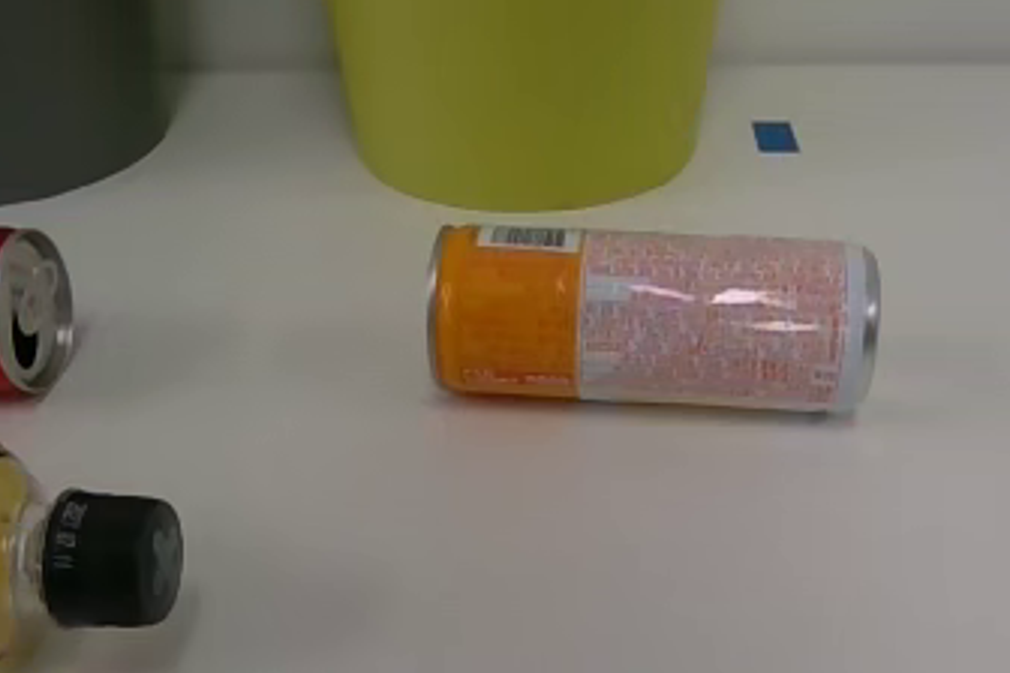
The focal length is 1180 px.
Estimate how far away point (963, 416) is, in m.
0.375
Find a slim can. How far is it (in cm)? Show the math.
Location: (488, 310)
Endpoints: (431, 305), (875, 329)
Apparent span = sqrt((875 - 431)^2 + (329 - 305)^2) = 445 px
Real span: about 13.0 cm
Depth = focal length * real span / apparent span = 1180 * 13.0 / 445 = 34.5 cm
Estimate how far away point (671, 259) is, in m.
0.350
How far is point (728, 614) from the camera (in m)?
0.305
